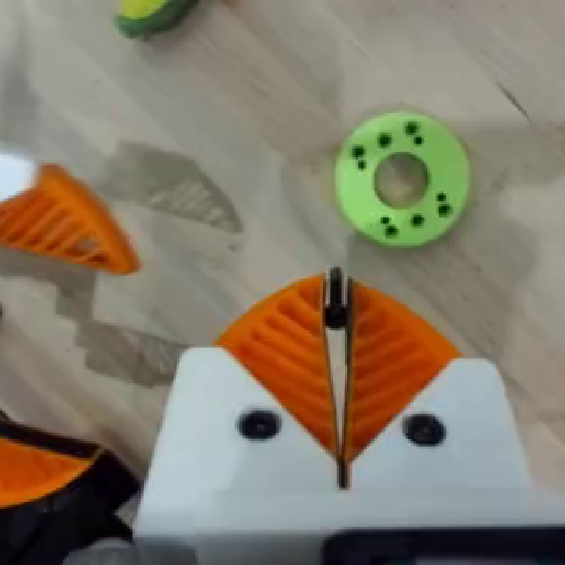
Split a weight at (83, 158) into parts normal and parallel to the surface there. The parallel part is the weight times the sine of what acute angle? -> 0 deg
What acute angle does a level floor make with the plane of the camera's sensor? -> 16 deg
